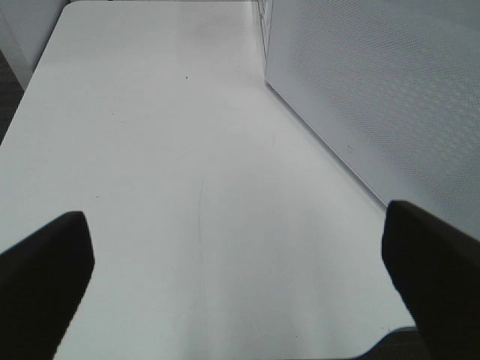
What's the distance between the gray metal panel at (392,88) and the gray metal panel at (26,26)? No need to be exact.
About 53 centimeters apart.
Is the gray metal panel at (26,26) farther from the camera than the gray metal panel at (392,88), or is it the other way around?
That would be the gray metal panel at (26,26).
